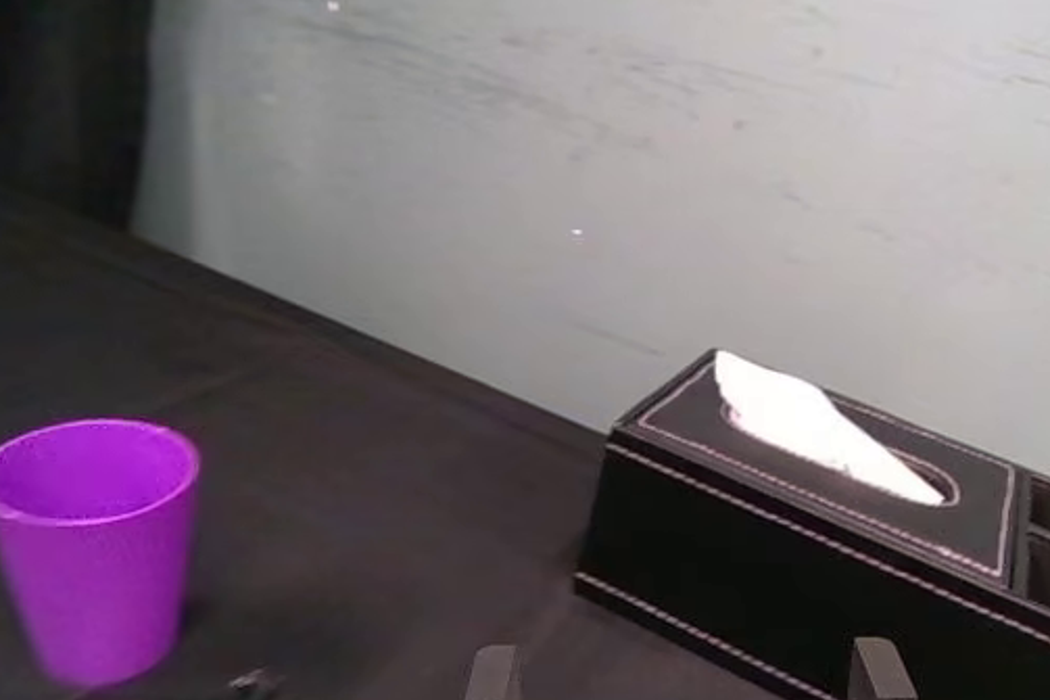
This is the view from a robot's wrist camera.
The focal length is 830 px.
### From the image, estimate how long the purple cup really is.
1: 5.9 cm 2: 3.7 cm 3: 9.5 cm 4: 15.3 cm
3

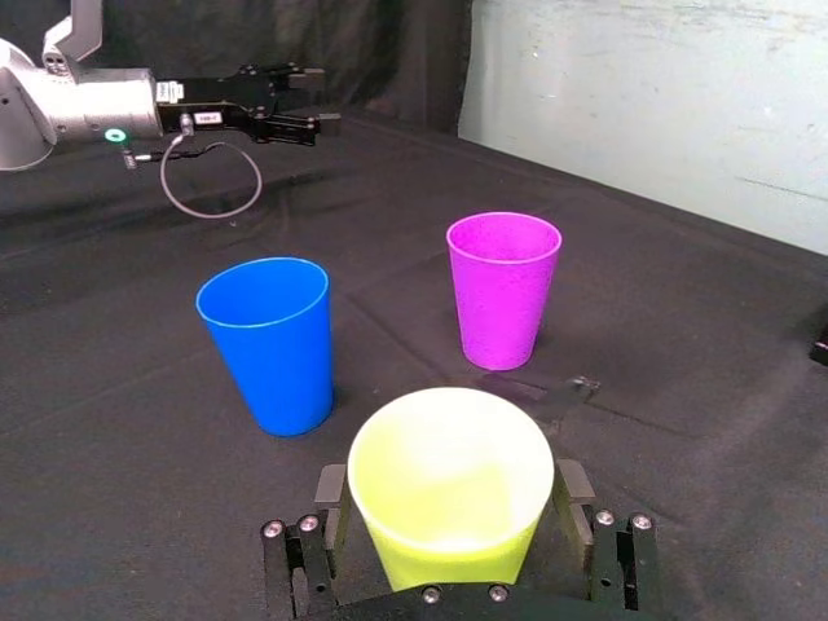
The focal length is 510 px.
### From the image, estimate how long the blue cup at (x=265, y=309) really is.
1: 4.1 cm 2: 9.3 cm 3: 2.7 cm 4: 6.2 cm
2

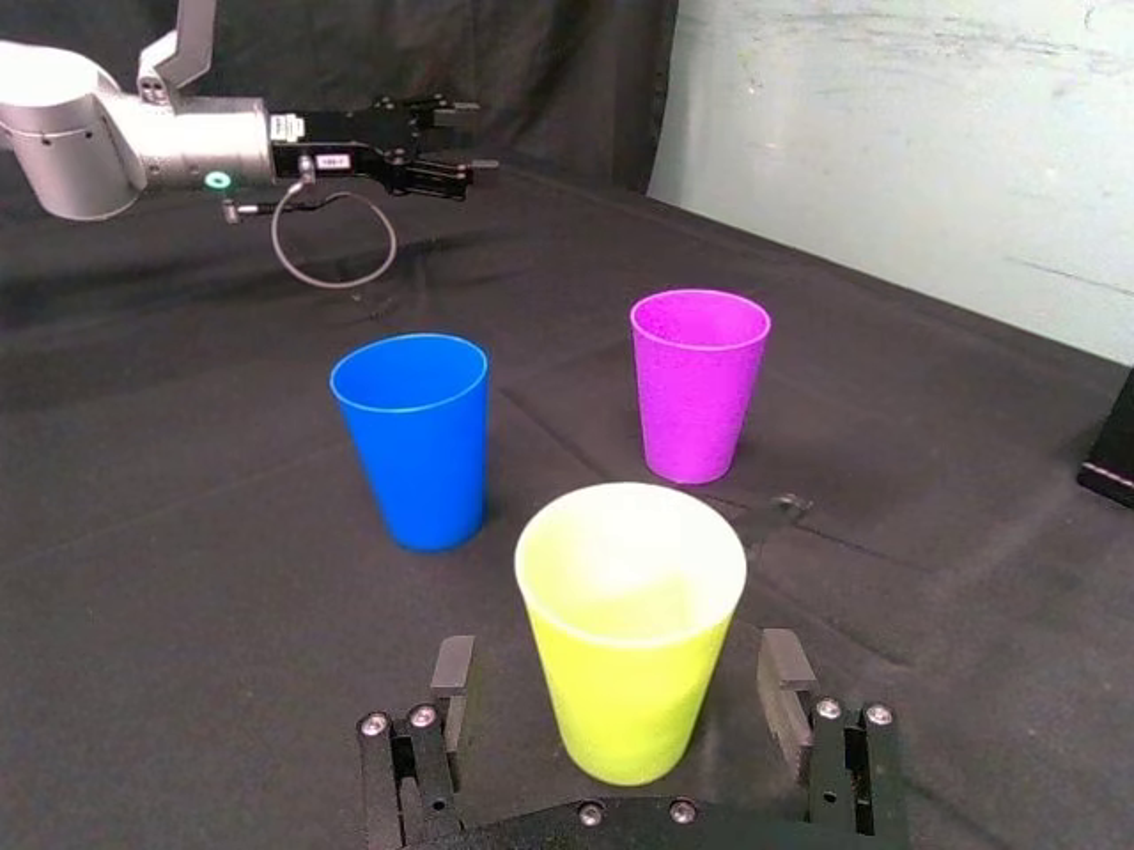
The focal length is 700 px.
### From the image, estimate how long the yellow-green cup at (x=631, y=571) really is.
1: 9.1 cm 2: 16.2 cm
1

